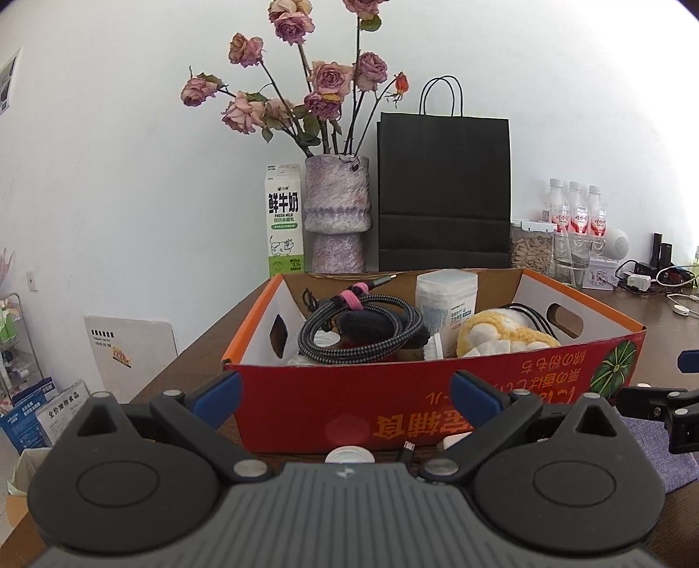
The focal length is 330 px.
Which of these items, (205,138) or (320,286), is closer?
(320,286)

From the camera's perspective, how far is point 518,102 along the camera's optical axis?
1.942ft

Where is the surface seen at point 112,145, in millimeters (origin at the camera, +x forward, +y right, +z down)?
(709, -696, -437)

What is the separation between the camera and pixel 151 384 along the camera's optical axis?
27.6cm

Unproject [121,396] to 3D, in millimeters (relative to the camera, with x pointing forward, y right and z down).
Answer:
(958, -839, 385)

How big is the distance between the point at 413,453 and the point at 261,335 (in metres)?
0.143

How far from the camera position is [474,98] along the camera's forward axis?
1.981ft

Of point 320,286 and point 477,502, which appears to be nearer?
point 477,502

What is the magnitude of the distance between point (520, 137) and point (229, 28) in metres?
0.780

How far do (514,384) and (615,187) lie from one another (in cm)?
80.3

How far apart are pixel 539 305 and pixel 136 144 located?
997 millimetres

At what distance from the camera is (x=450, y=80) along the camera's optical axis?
1.953 feet

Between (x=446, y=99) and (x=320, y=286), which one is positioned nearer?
(x=320, y=286)

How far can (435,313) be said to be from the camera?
300mm

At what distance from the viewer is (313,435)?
191mm

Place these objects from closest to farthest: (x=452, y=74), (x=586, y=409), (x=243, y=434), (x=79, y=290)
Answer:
1. (x=586, y=409)
2. (x=243, y=434)
3. (x=452, y=74)
4. (x=79, y=290)

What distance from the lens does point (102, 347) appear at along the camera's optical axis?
90.3 cm

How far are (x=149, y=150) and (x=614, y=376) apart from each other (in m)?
1.022

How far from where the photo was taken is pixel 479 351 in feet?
0.811

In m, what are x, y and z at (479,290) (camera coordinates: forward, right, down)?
(0.410, 0.176, -0.002)

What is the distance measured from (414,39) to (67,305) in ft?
4.551

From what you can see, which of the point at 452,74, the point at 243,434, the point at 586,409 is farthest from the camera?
the point at 452,74

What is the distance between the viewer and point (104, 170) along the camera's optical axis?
732 millimetres
